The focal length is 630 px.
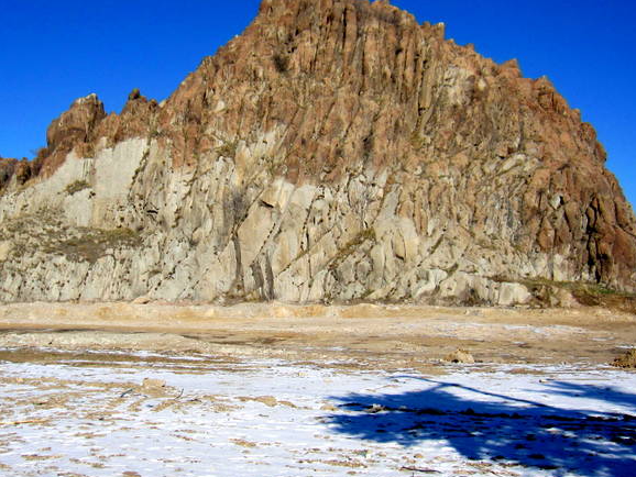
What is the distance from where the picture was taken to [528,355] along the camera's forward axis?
90.9 ft

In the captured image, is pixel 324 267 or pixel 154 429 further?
pixel 324 267

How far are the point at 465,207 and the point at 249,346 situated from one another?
34.5 m

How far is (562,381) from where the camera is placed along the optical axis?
59.0ft

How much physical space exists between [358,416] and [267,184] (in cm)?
5078

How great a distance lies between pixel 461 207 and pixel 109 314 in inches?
1312

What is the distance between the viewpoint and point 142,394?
50.4ft

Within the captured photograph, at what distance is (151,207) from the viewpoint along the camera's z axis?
225 feet

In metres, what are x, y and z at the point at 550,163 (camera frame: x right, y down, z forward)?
(22.03, -7.18, 60.89)

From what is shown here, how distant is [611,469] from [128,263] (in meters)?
58.9

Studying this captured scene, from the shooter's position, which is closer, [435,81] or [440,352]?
[440,352]

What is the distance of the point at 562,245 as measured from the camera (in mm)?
58003

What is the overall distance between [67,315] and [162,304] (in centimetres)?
832

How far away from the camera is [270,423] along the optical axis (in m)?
12.1

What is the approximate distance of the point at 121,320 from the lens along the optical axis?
51342 millimetres

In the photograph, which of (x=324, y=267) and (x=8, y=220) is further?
(x=8, y=220)

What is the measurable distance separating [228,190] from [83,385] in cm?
4771

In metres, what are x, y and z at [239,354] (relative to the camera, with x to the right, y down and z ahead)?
(-3.47, 5.10, 27.44)

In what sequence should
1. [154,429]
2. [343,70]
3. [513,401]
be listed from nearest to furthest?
[154,429] < [513,401] < [343,70]

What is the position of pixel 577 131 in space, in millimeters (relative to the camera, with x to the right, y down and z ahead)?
(27510, -11446, 68411)

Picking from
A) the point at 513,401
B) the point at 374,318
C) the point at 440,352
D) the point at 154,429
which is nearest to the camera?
the point at 154,429

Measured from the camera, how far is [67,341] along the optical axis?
32846 mm

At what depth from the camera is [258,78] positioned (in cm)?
6941
